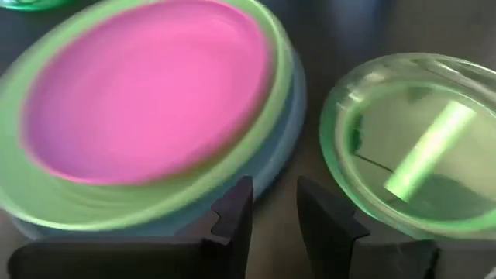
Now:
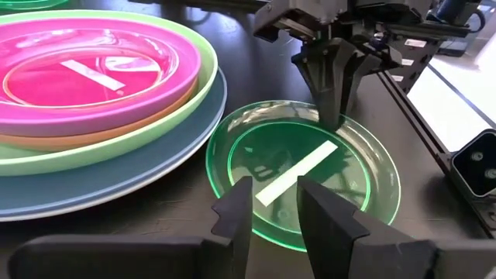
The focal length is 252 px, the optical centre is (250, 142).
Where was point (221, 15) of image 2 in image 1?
out of view
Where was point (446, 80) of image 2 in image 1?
out of view
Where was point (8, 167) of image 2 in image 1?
[140, 224]
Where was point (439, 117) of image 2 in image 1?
out of view
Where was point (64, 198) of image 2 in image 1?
hidden
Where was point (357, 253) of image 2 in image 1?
on the gripper
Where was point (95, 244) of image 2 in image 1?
on the gripper
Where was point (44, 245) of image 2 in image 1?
on the gripper
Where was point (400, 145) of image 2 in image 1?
out of view
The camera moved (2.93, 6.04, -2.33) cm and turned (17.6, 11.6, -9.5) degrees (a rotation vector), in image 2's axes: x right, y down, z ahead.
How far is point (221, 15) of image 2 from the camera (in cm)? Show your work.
In image 1: out of view, so can't triangulate
Estimated depth ~ 45.2 cm
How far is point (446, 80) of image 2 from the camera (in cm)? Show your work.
In image 1: out of view, so can't triangulate
Estimated depth ~ 206.6 cm
